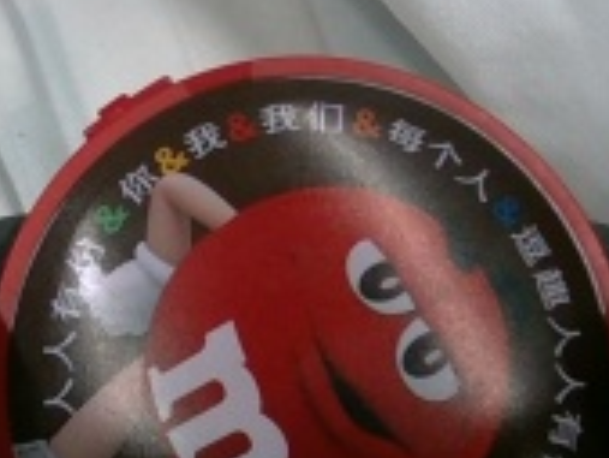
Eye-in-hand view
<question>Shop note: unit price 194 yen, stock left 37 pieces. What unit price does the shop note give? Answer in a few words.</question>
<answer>194 yen</answer>
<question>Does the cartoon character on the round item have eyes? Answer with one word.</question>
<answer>Yes</answer>
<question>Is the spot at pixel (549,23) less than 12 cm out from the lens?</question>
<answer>Nope.</answer>
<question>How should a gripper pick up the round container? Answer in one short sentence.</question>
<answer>Grip it gently by opposite sides of its rim and avoid squeezing hard.</answer>
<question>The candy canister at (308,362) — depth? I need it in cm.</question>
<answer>7.5</answer>
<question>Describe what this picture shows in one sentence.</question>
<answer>A round container with a red rim, showing a red candy character and a ring of Chinese characters with colorful ampersands, lies against a pale background.</answer>
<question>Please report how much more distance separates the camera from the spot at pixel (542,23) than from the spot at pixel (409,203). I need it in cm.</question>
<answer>8.4</answer>
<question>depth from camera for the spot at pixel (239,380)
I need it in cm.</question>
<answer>7.4</answer>
